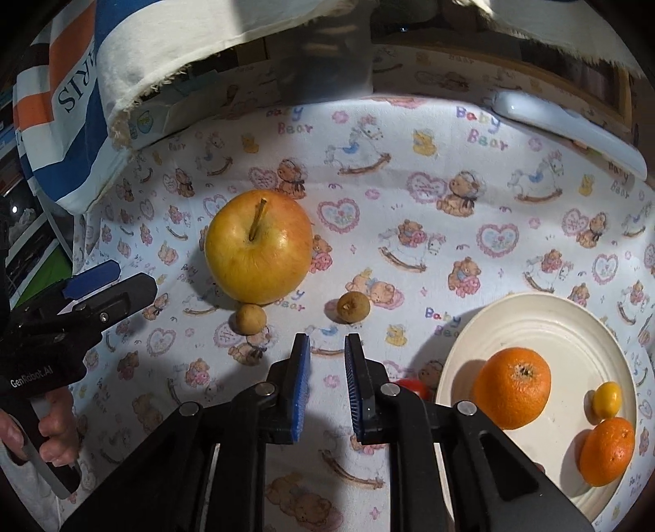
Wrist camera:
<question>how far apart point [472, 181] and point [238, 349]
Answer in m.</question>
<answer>Around 0.208 m</answer>
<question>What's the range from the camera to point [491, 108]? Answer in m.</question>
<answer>Around 0.110 m</answer>
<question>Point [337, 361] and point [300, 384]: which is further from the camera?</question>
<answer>Point [337, 361]</answer>
